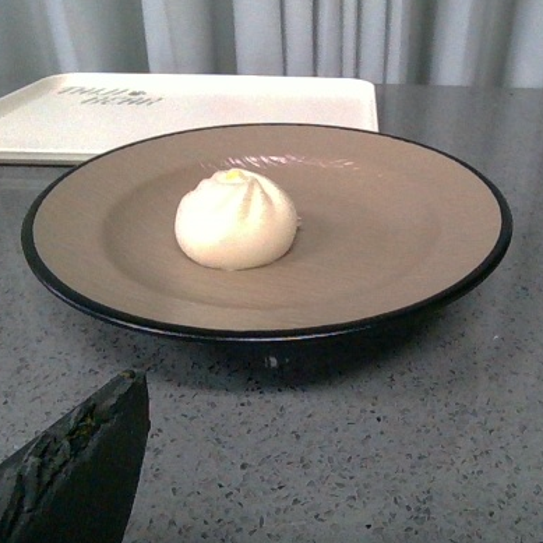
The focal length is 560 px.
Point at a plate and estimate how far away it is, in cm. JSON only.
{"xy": [404, 228], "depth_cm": 29.2}
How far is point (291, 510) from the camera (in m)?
0.177
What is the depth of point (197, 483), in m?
0.185
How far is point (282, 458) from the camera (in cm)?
19.5
